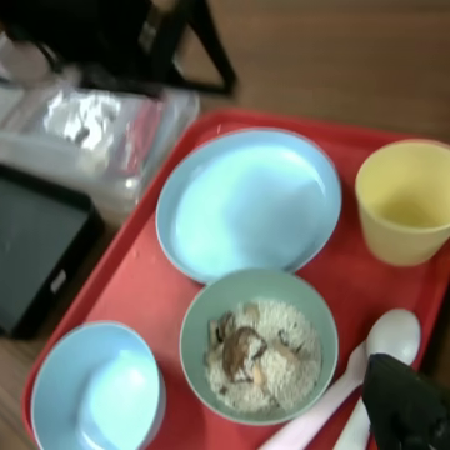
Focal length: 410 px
Q: Left or right of the gripper: the green bowl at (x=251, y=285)? Answer in a sentence.
A: To line up with the green bowl, the gripper must shift right.
Q: Work out how far the gripper fingertips are from the red plastic serving tray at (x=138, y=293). [inches] Answer in a sentence.
A: The distance from the fingertips to the red plastic serving tray is 13.0 inches.
Q: How far ahead of the fingertips, along the gripper's axis, is the green bowl? [inches] Answer in a sentence.
A: The along-axis distance from the fingertips to the green bowl works out to 8.9 inches.
